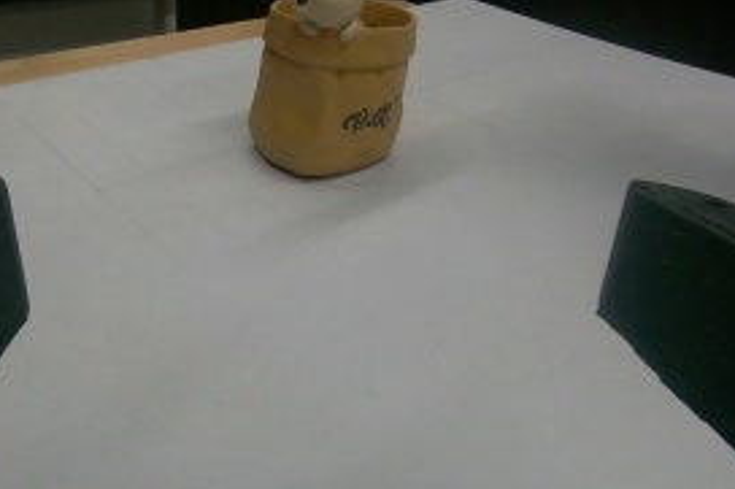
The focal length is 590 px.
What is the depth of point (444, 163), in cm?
33.7
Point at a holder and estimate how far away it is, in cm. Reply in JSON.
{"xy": [333, 85], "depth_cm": 28.0}
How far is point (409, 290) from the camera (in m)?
0.242
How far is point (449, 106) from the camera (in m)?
0.409
